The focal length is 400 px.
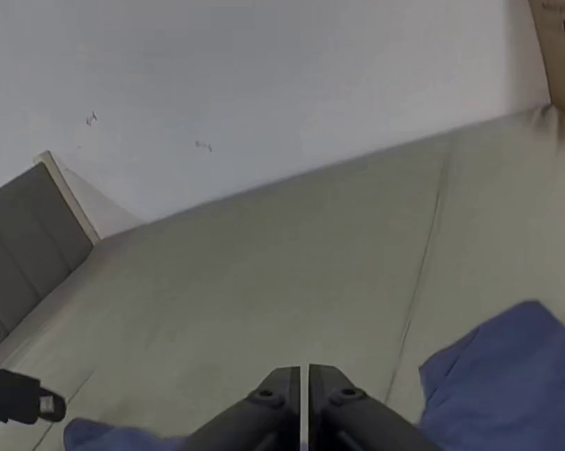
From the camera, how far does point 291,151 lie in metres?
1.042

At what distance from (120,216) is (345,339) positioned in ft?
3.538

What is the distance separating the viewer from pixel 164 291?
2.506 ft

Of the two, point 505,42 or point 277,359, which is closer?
point 277,359

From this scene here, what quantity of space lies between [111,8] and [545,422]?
4.069ft

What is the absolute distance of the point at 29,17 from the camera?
0.991 m

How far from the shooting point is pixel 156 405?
0.475 metres

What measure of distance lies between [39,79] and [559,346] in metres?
1.459

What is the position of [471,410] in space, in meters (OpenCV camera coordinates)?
(0.165, 0.167, 0.302)

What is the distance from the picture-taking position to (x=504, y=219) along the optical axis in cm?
50.9

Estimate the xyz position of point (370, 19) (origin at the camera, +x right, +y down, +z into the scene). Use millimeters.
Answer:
(201, -478, 825)

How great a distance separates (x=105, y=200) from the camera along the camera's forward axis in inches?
50.62

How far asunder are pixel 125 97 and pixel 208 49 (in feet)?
1.002

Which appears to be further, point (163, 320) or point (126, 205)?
point (126, 205)

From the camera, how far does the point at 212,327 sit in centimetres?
58.6

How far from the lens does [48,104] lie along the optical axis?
1.141 m

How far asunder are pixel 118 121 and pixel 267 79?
0.490 metres

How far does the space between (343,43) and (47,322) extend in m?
1.006

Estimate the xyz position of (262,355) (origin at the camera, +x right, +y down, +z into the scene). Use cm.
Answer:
(-2.6, 16.5, 48.8)

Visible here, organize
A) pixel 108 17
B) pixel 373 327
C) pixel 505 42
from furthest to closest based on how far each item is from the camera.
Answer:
1. pixel 108 17
2. pixel 505 42
3. pixel 373 327

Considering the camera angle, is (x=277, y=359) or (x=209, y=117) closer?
(x=277, y=359)

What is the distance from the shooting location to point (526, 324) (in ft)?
1.132

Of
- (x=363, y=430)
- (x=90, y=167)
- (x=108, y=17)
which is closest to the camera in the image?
(x=363, y=430)
